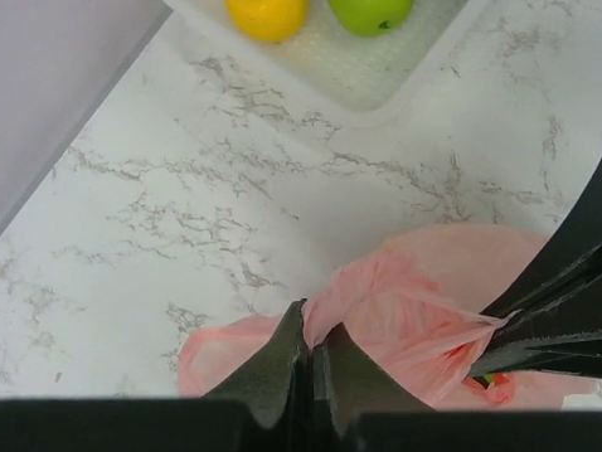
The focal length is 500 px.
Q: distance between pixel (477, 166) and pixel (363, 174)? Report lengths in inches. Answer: 4.1
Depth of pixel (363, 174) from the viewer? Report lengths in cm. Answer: 47.4
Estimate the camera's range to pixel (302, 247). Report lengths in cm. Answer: 47.9
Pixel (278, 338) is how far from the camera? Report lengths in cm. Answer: 10.8
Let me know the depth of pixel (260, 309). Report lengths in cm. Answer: 48.1
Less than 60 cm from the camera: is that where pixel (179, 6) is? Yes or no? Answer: yes
